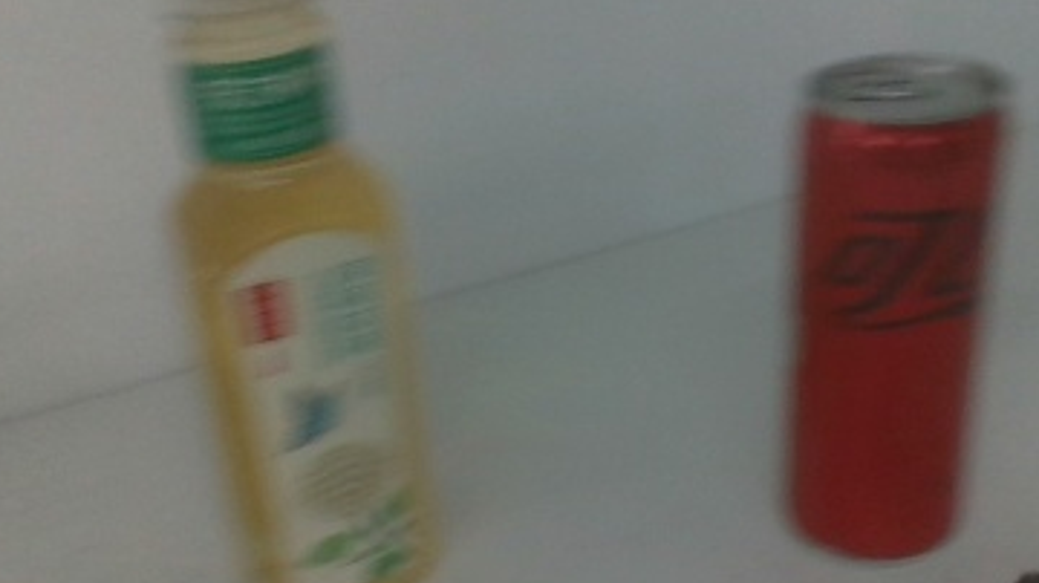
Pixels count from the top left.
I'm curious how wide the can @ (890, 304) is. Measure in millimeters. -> approx. 50mm
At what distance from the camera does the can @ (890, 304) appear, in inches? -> approx. 14.4in
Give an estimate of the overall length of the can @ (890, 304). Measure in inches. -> approx. 6.1in
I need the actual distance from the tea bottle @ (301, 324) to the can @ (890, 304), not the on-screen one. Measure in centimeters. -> approx. 16.5cm
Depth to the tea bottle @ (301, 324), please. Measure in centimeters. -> approx. 36.9cm
